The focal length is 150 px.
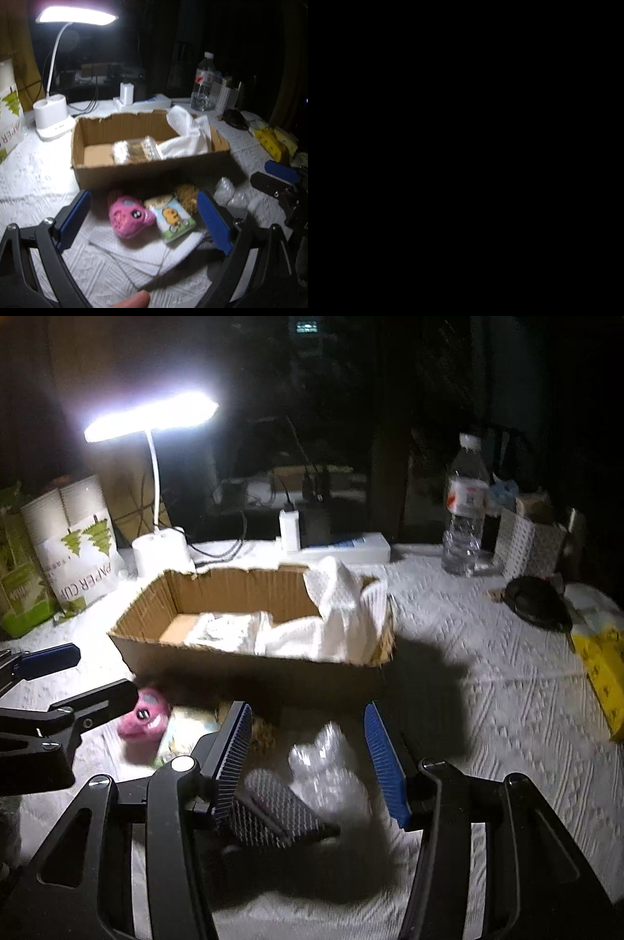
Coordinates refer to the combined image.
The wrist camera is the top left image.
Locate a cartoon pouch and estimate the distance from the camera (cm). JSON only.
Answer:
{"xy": [175, 217], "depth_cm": 17.2}

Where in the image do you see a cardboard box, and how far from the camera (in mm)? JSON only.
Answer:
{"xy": [120, 173], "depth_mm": 183}

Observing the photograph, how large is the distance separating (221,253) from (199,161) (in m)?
0.150

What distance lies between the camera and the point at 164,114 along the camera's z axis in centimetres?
29.8

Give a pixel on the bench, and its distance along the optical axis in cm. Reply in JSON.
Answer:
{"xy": [25, 189], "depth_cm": 17.0}

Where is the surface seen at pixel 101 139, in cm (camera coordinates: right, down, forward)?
(-10.5, -3.0, 27.7)

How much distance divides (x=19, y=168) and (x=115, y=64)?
1.286 feet

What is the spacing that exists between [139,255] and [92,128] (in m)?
0.229

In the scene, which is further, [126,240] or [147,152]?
[147,152]

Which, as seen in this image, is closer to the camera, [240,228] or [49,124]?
[240,228]

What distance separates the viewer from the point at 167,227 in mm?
160

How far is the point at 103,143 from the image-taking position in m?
0.284

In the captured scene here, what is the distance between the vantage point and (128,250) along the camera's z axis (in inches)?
5.83

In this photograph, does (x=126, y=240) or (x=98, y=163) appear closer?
(x=126, y=240)

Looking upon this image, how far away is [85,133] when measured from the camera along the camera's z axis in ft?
0.839

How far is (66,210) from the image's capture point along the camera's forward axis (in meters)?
0.077

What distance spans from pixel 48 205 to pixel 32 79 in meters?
0.380

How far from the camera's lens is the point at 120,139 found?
0.293 metres

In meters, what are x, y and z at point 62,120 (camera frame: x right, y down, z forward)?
(-0.235, -0.088, 0.312)

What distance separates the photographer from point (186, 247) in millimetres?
143

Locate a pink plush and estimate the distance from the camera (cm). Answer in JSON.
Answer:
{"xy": [127, 217], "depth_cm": 15.5}
